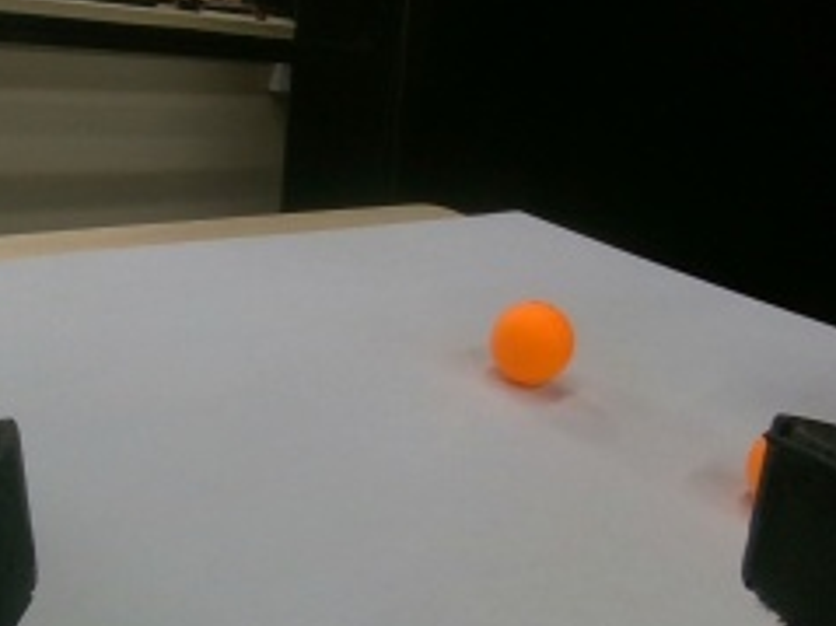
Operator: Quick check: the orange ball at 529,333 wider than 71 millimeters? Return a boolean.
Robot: False
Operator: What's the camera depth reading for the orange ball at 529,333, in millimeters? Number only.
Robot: 356
